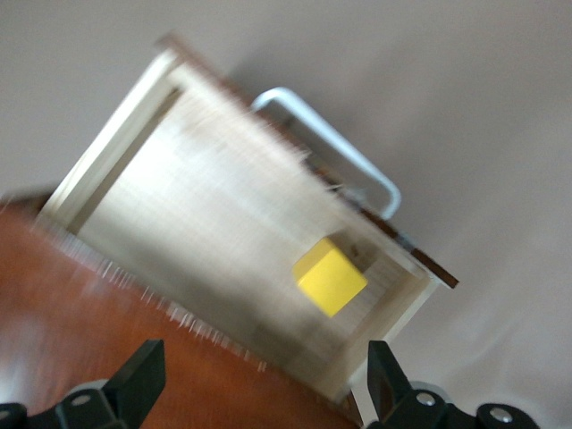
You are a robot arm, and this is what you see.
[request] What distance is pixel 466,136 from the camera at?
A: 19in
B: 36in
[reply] A: 19in
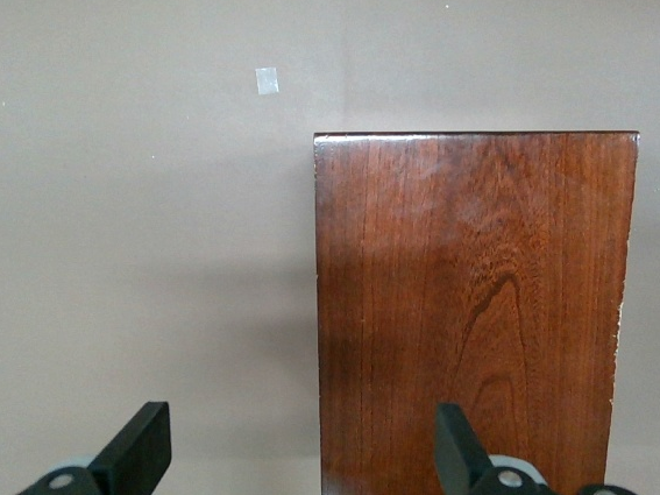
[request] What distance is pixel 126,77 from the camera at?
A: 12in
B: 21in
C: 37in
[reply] B: 21in
